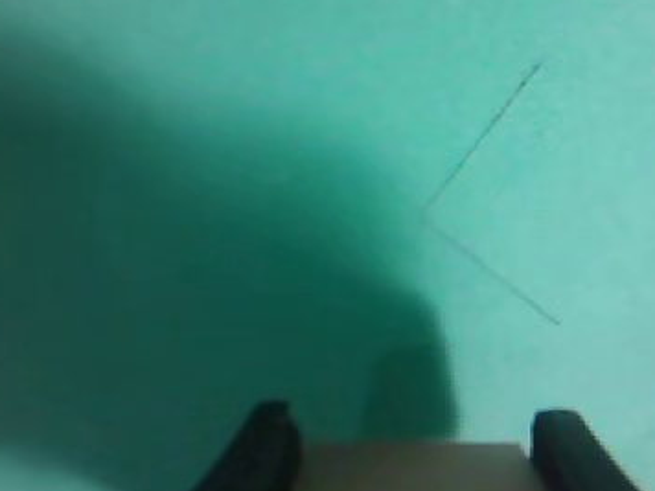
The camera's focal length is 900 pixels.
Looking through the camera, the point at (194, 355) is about 14 cm away.
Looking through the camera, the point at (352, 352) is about 14 cm away.
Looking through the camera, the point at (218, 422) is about 15 cm away.
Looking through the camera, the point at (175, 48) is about 14 cm away.
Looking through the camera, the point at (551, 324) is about 14 cm away.
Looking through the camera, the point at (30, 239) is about 14 cm away.
